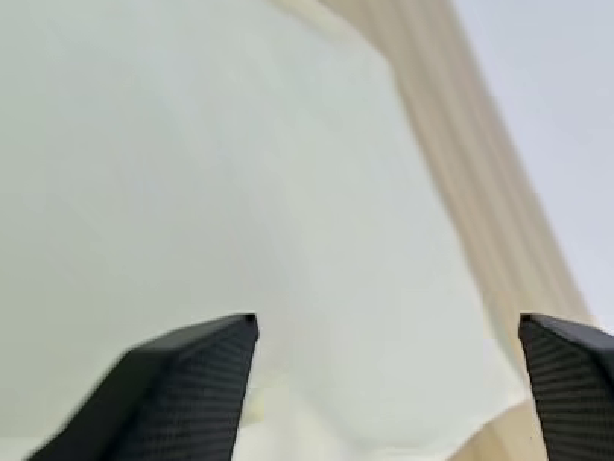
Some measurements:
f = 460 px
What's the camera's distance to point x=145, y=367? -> 3 inches
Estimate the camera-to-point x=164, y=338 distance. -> 3 inches
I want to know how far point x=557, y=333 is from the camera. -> 3 inches
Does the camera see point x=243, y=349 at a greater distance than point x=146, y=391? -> Yes
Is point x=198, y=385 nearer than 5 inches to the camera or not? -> Yes
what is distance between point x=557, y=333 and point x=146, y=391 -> 3 inches
